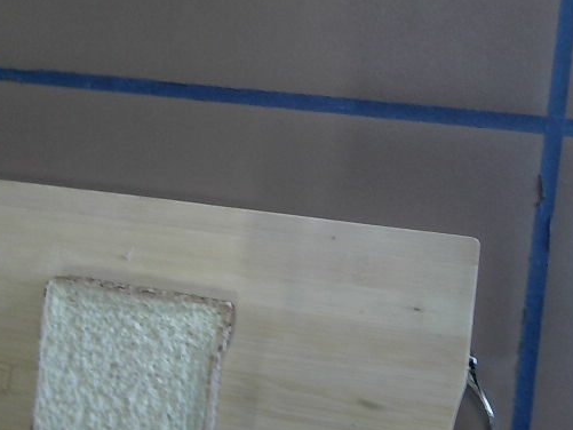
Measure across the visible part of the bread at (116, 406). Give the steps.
Actual size ≈ 10.8 cm
Opposite edges: (37, 394), (214, 422)
Size in the image = √((214 − 37)² + (422 − 394)²) = 179 px
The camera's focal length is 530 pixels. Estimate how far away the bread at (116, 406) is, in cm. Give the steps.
Distance = focal length × actual size ÷ size in the image = 530 × 10.8 ÷ 179 = 32.0 cm
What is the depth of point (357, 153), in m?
0.32
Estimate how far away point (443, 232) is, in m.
0.31
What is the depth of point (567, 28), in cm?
30.7
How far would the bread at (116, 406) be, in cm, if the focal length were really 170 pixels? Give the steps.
Distance = focal length × actual size ÷ size in the image = 170 × 10.8 ÷ 179 = 10.3 cm
